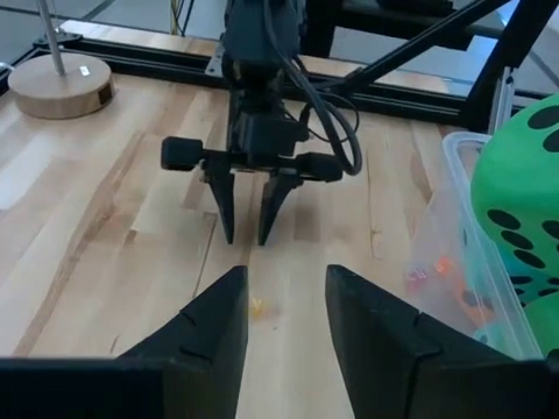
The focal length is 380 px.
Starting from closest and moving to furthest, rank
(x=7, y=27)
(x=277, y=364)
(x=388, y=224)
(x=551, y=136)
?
(x=551, y=136)
(x=277, y=364)
(x=388, y=224)
(x=7, y=27)

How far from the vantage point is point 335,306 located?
0.097m

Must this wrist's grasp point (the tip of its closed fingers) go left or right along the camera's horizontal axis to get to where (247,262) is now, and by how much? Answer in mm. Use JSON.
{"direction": "left", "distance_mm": 37}

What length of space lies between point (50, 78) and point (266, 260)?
41.7 centimetres

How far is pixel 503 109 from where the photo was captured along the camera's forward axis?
22.38 inches

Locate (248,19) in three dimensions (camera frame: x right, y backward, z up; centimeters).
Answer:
(-2.6, -30.9, 15.7)

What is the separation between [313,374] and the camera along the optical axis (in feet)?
1.040

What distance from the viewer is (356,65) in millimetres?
734

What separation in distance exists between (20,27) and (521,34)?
10.487 ft

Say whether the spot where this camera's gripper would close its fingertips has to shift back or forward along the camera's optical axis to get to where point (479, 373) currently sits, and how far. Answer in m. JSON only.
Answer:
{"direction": "back", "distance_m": 0.063}

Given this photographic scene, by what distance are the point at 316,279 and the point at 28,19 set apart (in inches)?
131.86

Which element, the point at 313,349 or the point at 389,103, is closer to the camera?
the point at 313,349

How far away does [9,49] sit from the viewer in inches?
93.62

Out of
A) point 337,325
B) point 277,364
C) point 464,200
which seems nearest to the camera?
point 337,325

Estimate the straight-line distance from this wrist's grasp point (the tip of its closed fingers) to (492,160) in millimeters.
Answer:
162

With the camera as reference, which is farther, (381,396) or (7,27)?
(7,27)

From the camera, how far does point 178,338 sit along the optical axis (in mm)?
63

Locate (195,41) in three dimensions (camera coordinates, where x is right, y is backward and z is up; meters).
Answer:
(-0.162, -0.710, 0.320)

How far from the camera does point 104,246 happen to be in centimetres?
37.4

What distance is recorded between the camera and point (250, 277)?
0.375 metres

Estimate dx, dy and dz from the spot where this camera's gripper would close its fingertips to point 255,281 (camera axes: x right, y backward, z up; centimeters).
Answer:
(-2.7, -26.3, -5.1)

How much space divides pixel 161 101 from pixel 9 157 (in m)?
0.224

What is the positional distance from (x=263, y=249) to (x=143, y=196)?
0.155m

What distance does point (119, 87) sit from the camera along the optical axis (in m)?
0.583

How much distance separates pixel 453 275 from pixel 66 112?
532 mm

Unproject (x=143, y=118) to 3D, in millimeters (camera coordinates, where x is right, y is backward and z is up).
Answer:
(-198, -538, 133)

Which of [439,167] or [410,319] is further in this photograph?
[439,167]
